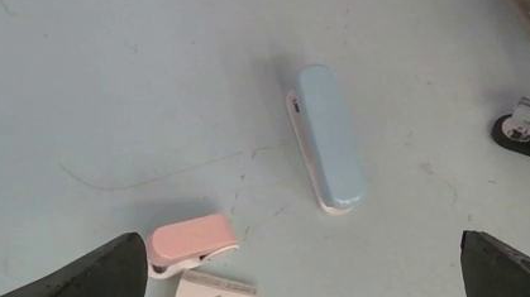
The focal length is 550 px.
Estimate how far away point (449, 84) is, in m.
0.465
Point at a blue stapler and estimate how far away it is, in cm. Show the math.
Pixel: (315, 99)
Edges: (304, 70), (350, 209)
Span in pixels = √((350 - 304)² + (209 - 70)²) = 146 px
Actual span ≈ 10.3 cm
Distance from the camera = focal length · actual span / span in pixels = 550 · 10.3 / 146 = 38.8 cm
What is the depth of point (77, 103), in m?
0.408
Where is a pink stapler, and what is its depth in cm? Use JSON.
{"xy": [189, 242], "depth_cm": 34.4}
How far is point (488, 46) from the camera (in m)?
0.484
